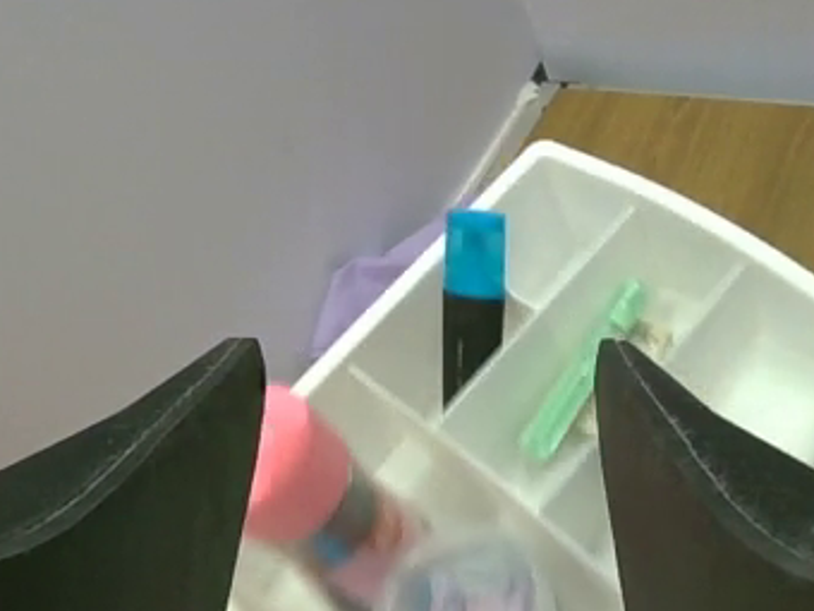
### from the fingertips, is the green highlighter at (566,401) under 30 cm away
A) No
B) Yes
B

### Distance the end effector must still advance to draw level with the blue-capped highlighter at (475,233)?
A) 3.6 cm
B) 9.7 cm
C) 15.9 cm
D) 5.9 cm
C

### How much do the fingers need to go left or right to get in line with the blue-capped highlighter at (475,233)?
right by 0.9 cm

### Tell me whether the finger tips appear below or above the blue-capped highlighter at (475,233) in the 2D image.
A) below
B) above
A

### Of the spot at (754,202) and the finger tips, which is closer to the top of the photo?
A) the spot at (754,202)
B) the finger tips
A

